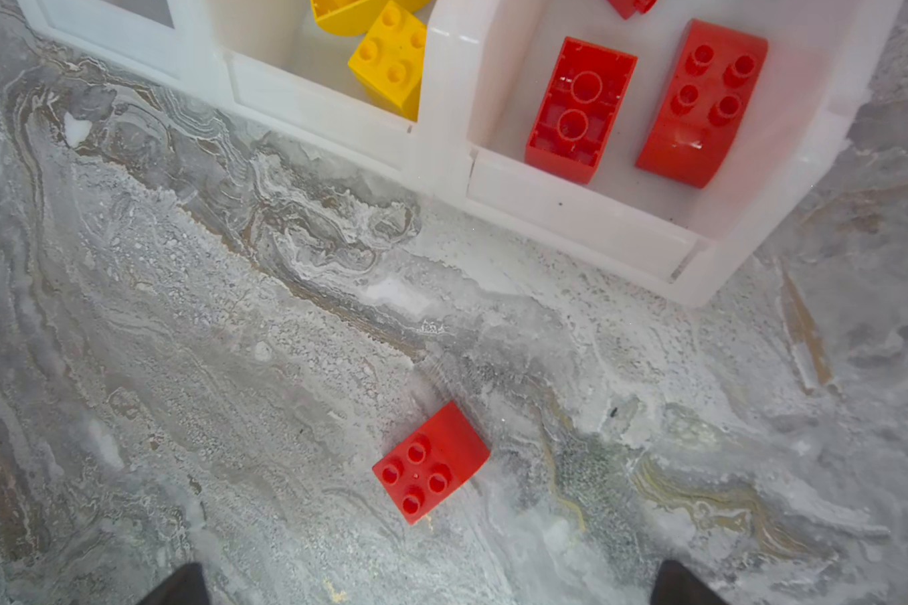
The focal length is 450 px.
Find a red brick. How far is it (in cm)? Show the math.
Location: (429, 460)
Edges: (391, 499), (473, 427)
Apparent size = sqrt((473 - 391)**2 + (499 - 427)**2) = 109 px
Physical size ~ 5.1 cm
Depth = focal length * physical size / apparent size = 450 * 5.1 / 109 = 21.1 cm
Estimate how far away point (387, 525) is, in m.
0.236
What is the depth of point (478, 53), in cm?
15.1
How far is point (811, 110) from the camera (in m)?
0.134
